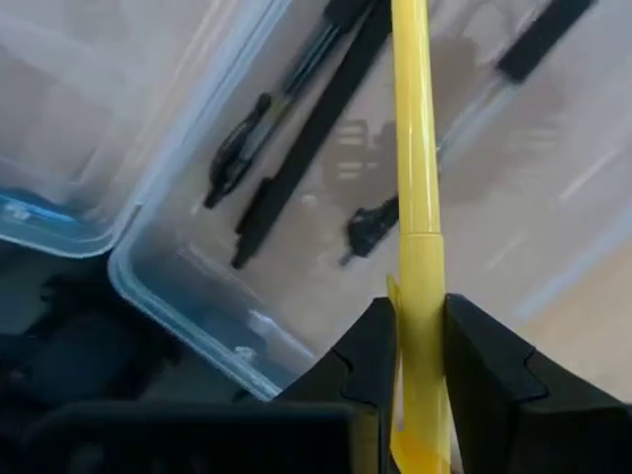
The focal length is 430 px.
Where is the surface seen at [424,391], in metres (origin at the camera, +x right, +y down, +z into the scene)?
(0.023, 0.033, 0.089)

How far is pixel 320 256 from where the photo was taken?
195mm

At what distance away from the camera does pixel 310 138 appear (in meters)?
0.170

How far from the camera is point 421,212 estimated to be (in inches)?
3.81

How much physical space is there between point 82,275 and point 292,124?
10.9 cm

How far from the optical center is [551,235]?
179 mm

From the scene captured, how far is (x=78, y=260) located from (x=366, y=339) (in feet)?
0.507

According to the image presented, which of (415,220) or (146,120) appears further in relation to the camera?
(146,120)

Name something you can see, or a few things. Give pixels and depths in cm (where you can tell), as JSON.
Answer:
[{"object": "clear plastic box", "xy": [161, 285]}, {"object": "yellow pen", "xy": [412, 157], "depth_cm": 9.9}]

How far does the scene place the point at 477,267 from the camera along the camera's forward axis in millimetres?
190

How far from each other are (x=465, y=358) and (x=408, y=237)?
31 millimetres

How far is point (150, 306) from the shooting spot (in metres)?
0.194

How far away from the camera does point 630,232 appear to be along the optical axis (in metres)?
0.174

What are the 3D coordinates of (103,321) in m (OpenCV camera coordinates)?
(-0.085, 0.034, 0.180)

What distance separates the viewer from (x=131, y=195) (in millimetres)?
191

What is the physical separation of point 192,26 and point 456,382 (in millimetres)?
150

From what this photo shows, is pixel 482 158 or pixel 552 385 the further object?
pixel 482 158

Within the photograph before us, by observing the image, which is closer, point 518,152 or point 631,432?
point 631,432
